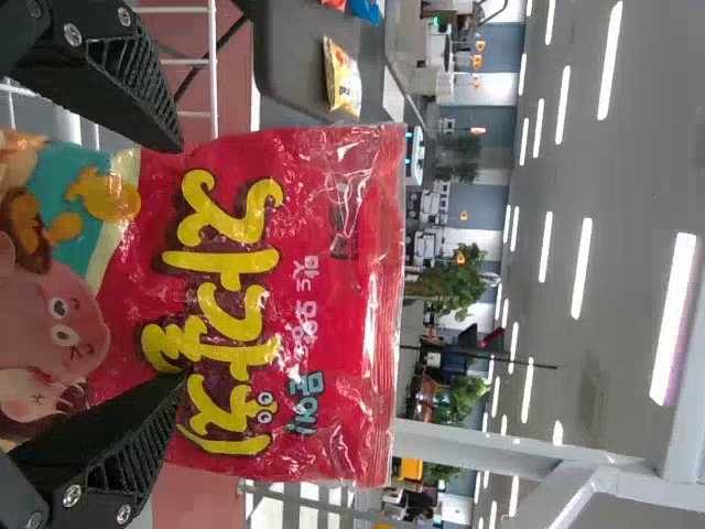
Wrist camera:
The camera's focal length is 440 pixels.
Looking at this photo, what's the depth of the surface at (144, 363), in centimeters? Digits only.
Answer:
16.8
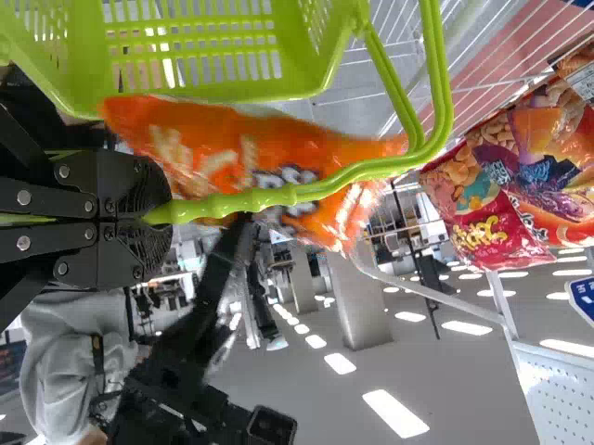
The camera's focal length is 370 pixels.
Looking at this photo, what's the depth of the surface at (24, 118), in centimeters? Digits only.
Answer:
133.7
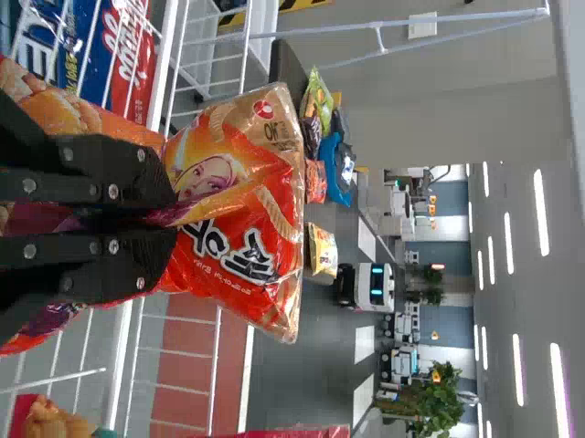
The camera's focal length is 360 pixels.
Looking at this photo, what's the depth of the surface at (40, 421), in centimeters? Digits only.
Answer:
23.4
